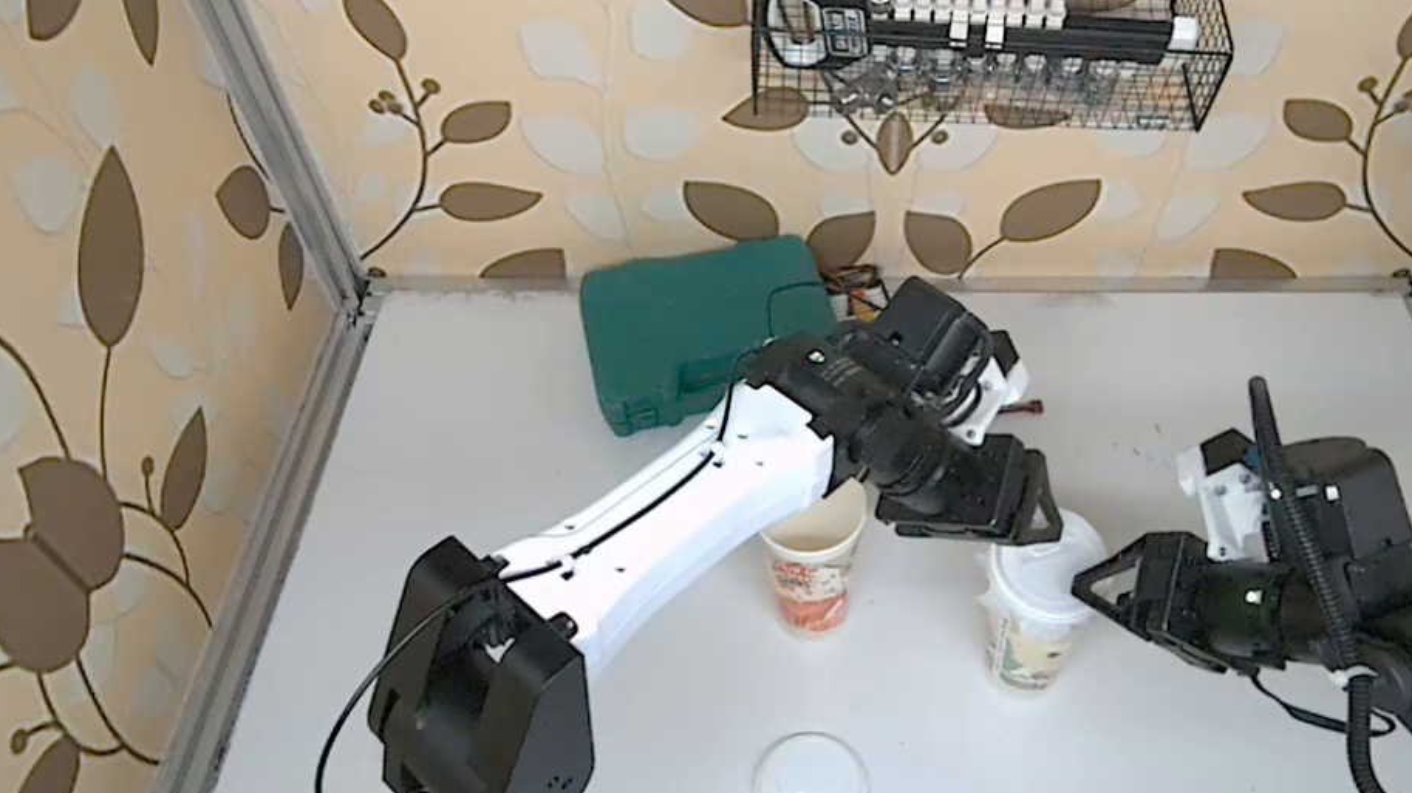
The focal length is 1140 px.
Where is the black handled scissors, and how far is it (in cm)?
(812, 16), 86.2 cm
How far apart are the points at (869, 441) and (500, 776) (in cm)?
25.0
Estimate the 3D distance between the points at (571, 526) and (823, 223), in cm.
73.6
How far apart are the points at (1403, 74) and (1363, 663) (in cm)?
73.2
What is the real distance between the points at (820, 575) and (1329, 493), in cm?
39.6
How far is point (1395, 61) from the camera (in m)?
1.063
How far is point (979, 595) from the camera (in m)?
0.830
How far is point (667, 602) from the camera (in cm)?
55.9
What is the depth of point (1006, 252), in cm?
124.7
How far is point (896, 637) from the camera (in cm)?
96.4
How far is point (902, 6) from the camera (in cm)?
82.8
